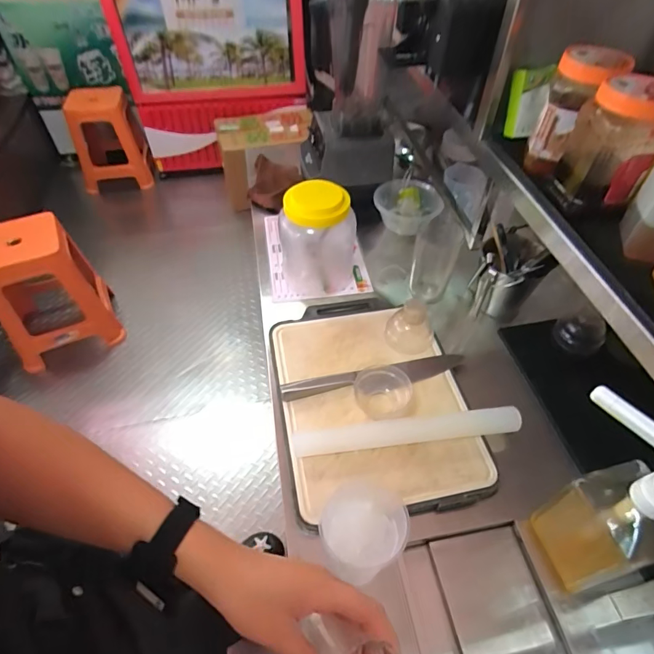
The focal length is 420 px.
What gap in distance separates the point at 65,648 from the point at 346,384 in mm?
470

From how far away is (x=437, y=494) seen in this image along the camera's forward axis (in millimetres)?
593

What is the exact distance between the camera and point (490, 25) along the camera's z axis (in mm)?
694

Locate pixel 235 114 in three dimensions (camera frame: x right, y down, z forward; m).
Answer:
(-0.500, -1.165, 2.335)

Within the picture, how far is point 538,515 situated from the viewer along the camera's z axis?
553 millimetres

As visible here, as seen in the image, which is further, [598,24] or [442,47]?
[442,47]

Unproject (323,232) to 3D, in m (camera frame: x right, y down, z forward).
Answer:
(-0.007, -0.178, 0.800)

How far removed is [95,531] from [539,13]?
75.7cm

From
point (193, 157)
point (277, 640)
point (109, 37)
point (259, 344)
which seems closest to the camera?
point (277, 640)

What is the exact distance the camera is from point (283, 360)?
741 mm

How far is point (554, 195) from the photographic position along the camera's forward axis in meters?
0.574

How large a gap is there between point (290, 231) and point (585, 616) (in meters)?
0.747

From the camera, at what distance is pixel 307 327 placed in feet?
2.579

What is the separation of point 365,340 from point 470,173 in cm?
55.2

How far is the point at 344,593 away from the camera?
1.082ft

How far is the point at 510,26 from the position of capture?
0.582m

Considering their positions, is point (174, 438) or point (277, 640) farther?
point (174, 438)

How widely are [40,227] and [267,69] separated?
4.479 feet

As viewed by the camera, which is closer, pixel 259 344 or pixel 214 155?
pixel 259 344

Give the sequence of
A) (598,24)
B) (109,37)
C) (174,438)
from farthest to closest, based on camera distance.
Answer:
(109,37), (174,438), (598,24)

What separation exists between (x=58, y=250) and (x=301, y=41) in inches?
55.32

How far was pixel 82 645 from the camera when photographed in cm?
32.2

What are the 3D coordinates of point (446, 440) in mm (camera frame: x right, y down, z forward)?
(184, 174, 638)
